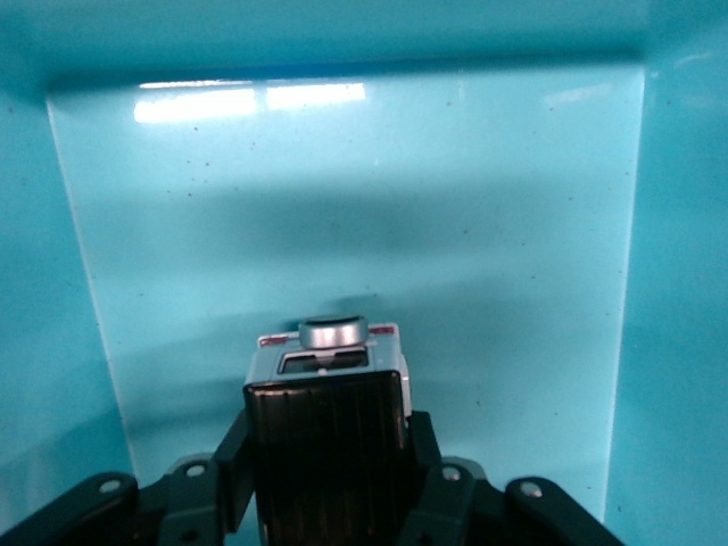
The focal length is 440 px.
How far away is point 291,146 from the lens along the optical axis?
6.33 inches

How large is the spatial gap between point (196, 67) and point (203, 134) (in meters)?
0.022

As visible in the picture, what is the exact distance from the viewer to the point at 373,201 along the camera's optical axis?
0.170 m

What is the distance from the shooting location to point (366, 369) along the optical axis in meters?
0.135

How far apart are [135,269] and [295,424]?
3.45 inches

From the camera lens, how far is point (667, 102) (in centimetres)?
16.3

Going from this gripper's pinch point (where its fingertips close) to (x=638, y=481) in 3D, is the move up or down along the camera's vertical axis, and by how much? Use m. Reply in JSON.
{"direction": "down", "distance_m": 0.035}

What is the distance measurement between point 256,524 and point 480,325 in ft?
0.442

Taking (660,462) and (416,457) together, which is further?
(660,462)

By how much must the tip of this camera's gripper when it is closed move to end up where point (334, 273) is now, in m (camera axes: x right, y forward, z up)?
(-0.002, 0.011, 0.060)

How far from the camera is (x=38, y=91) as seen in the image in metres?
0.142

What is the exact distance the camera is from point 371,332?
0.543 feet

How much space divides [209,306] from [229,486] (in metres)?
0.073

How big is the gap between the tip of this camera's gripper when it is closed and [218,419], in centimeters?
5.5

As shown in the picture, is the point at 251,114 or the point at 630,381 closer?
the point at 251,114

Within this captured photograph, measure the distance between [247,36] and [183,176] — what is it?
0.187ft

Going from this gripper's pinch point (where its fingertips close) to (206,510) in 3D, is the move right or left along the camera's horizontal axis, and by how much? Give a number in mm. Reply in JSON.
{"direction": "left", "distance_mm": 25}

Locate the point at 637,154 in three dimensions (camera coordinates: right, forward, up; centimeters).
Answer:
(11.1, 17.9, 4.9)

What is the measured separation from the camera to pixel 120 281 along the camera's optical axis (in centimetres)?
16.5

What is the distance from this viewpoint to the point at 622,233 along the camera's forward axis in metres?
0.187

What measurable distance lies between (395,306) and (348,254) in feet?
0.097

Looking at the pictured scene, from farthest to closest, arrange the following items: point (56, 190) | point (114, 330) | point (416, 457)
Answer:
point (114, 330) > point (56, 190) > point (416, 457)

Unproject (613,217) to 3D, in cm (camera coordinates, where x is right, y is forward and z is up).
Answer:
(10.4, 18.4, 2.4)

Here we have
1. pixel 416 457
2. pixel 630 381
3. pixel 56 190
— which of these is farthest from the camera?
pixel 630 381

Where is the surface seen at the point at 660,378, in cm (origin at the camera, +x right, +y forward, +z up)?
(12.1, 18.0, -4.3)

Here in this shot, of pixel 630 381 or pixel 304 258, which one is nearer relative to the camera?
pixel 304 258

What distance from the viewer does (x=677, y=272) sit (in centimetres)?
16.7
